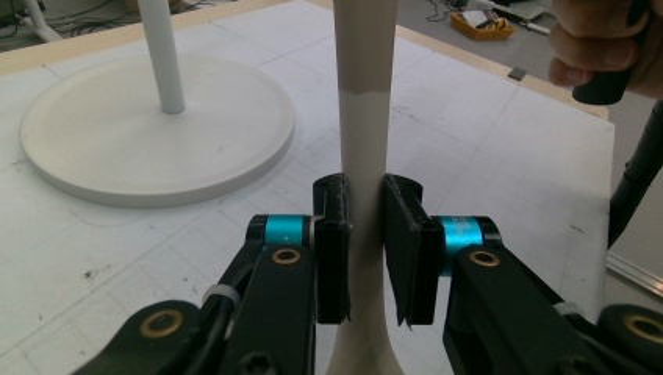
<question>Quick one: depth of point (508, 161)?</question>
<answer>Close to 32.5 cm.</answer>
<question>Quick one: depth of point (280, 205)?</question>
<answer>Close to 24.6 cm.</answer>
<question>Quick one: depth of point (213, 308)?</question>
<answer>Close to 6.1 cm.</answer>
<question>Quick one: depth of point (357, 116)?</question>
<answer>Close to 9.1 cm.</answer>
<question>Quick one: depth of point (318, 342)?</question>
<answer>Close to 18.1 cm.</answer>
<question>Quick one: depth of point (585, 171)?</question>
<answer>Close to 33.3 cm.</answer>
